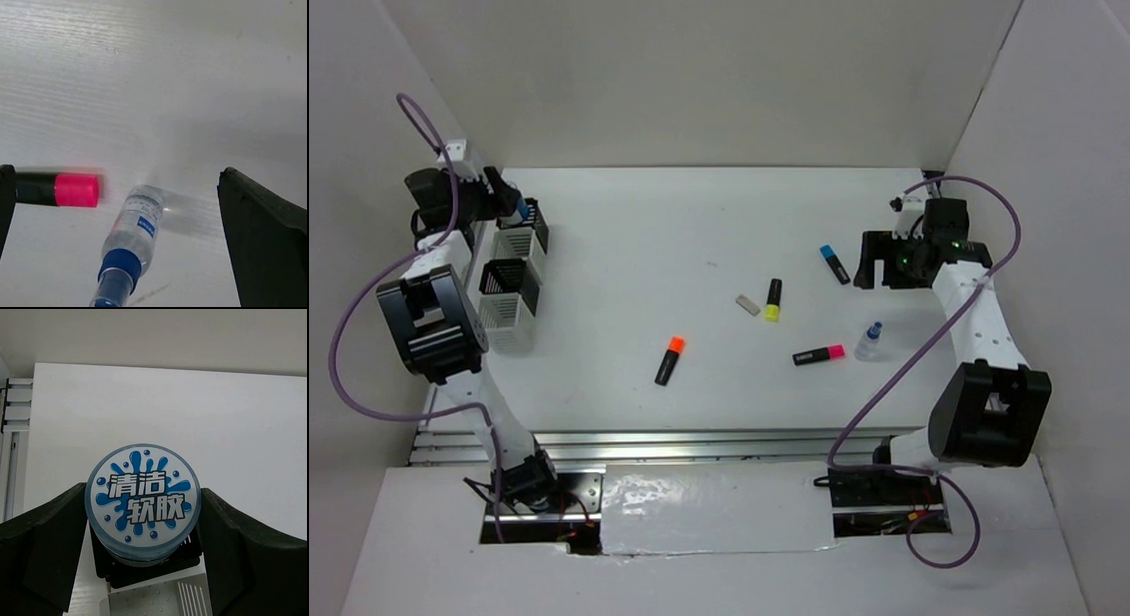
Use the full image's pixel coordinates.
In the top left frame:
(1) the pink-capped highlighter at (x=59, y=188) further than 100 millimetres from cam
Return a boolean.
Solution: True
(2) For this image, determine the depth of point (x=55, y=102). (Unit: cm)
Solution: I'd estimate 29.8 centimetres.
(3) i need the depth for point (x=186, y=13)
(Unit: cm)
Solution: It's 26.6 centimetres away.
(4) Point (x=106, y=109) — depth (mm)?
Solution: Somewhere near 293 millimetres.
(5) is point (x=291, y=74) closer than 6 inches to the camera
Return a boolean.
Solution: False
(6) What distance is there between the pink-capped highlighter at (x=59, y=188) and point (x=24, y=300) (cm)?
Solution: Approximately 13.2 centimetres.
